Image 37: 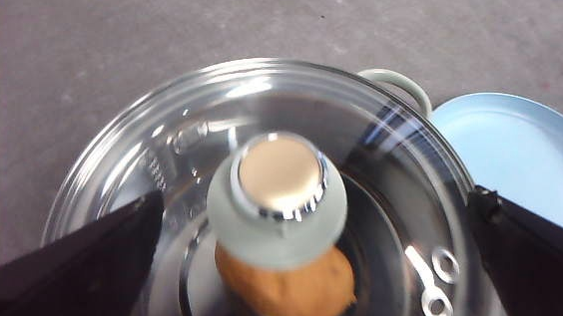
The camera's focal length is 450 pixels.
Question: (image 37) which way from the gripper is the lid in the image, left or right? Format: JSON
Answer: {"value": "right"}

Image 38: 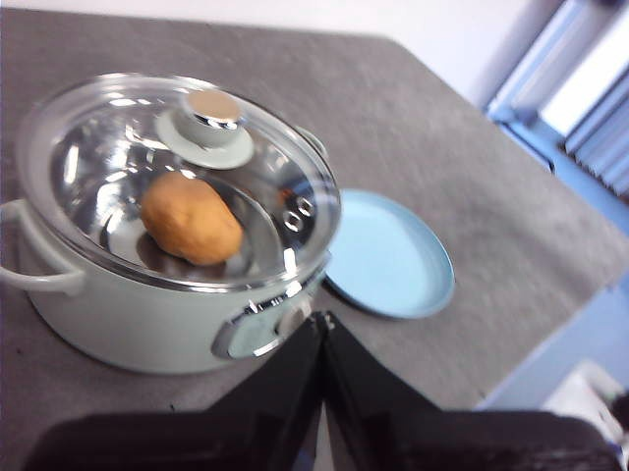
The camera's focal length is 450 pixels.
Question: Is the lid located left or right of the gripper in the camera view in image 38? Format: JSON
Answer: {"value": "left"}

